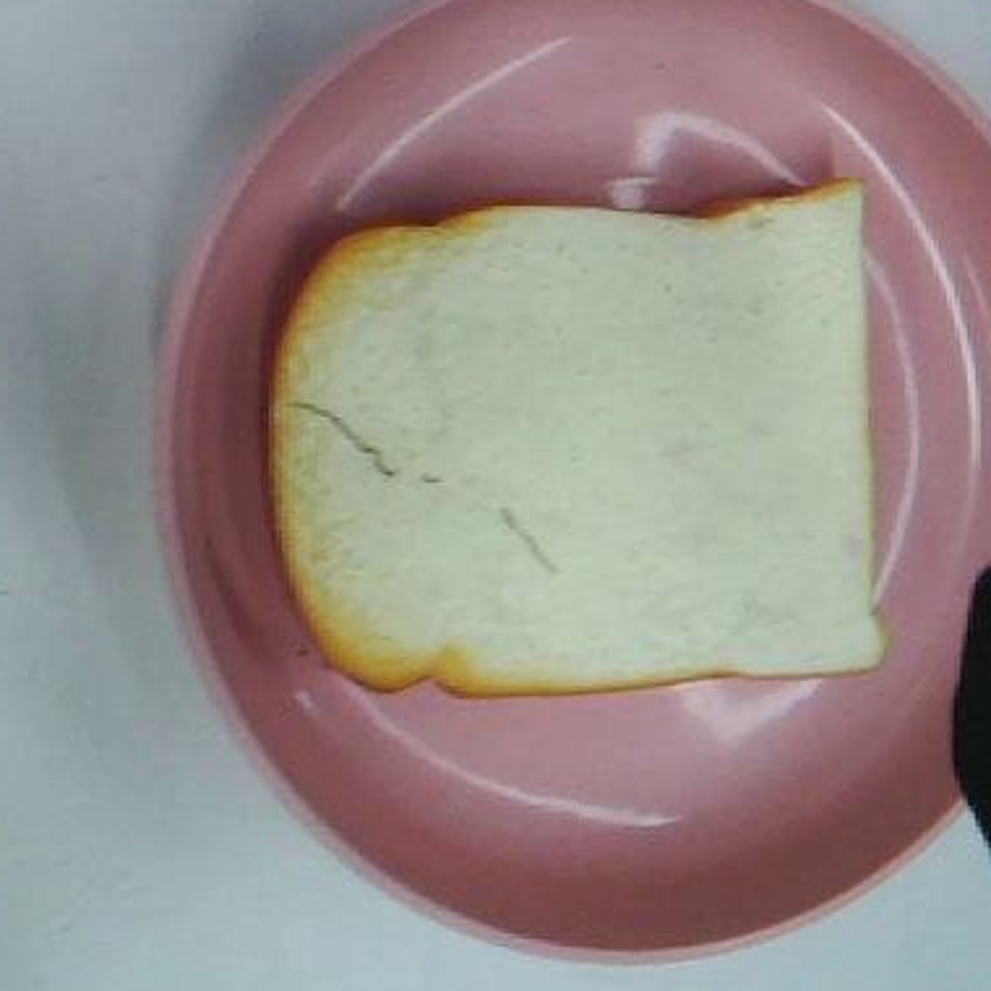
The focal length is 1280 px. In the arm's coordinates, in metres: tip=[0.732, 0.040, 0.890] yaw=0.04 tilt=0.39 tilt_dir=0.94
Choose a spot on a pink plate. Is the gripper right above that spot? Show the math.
Pink plate: pixel (702, 814)
Spot straight below the gripper: (276, 448)
Offset right in the picture ≈ 0.098 m
Offset up in the picture ≈ -0.086 m
Picture right, in the arm's axes = (cos(yaw), sin(yaw)) = (cos(0.04), sin(0.04)) = (0.999, 0.040)
Picture up, in the arm's axes = (-sin(yaw), cos(yaw)) = (-0.040, 0.999)
Move = offset right * picture right + offset up * picture up = 0.098 * (0.999, 0.040) + (-0.086) * (-0.040, 0.999) = (0.101, -0.082) m
Target = tip + move = (0.732, 0.040) + (0.101, -0.082) = (0.833, -0.042) m
Distance to move = sqrt(0.101^2 + (-0.082)^2) = 0.130 m
Lined up (within 0.02 m)? 0.130 >= 0.02, so no
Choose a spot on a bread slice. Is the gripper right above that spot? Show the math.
Bread slice: pixel (575, 449)
Spot straight below the gripper: (276, 448)
Offset right in the picture ≈ 0.060 m
Offset up in the picture ≈ 0.000 m
Picture right, in the arm's axes = (cos(yaw), sin(yaw)) = (cos(0.04), sin(0.04)) = (0.999, 0.040)
Picture up, in the arm's axes = (-sin(yaw), cos(yaw)) = (-0.040, 0.999)
Move = offset right * picture right + offset up * picture up = 0.060 * (0.999, 0.040) + 0.000 * (-0.040, 0.999) = (0.060, 0.002) m
Target = tip + move = (0.732, 0.040) + (0.060, 0.002) = (0.792, 0.042) m
Distance to move = sqrt(0.060^2 + 0.002^2) = 0.060 m
Lined up (within 0.02 m)? 0.060 >= 0.02, so no
